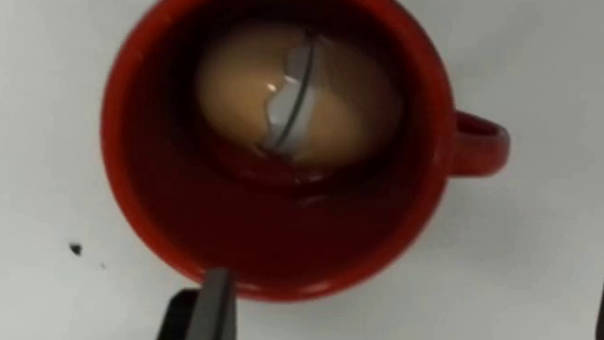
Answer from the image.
Please tell me the depth of the handle near (481, 148) as seen from the camera. Tell me briefly. Answer: That's 193 mm.
How far is the surface at (597, 29) from where the picture was taken? Tell me briefly. Answer: Approximately 243 mm.
What's the spatial distance between the handle near (481, 148) and the surface at (470, 295)? Tell me briefly. Answer: They're about 104 mm apart.
what depth is the surface at (70, 235) at
Tell me briefly. Answer: I'd say 279 mm.
Is the surface at (326, 176) or is the surface at (470, 295) the farther one from the camera? Tell me briefly. Answer: The surface at (470, 295) is deeper.
Find the depth of the surface at (299, 86). Tell me briefly. Answer: 215 mm or so.
